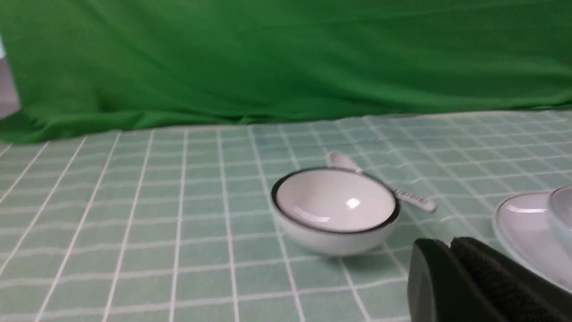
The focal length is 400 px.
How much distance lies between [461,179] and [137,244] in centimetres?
37.8

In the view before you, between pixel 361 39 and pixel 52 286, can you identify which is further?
pixel 361 39

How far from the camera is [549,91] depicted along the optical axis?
2.436 ft

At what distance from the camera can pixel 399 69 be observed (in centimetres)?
67.0

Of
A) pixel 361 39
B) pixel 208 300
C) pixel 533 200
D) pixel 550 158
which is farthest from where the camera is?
pixel 361 39

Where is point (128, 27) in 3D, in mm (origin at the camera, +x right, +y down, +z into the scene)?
(-221, -192, 563)

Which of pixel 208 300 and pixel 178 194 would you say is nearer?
pixel 208 300

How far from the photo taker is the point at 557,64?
726 millimetres

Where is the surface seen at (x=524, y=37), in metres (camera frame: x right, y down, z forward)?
(0.405, -0.220, 0.692)

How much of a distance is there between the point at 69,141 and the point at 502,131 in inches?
25.44

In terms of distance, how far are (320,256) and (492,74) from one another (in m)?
0.535

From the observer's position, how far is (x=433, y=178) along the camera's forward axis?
497mm

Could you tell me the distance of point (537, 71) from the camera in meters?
0.723

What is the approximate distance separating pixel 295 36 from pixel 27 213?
419 mm

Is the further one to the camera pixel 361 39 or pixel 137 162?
pixel 361 39

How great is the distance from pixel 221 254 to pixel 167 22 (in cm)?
36.8

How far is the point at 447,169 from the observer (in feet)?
1.705

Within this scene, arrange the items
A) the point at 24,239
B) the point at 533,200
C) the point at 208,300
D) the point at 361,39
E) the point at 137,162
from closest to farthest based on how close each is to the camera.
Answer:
the point at 208,300, the point at 24,239, the point at 533,200, the point at 137,162, the point at 361,39

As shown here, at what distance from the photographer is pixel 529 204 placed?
1.364ft

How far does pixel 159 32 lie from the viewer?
0.575 metres

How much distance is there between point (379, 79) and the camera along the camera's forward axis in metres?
0.670

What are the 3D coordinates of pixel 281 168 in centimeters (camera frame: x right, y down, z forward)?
(-0.8, 0.3, 50.9)

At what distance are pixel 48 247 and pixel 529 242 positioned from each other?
43.1cm
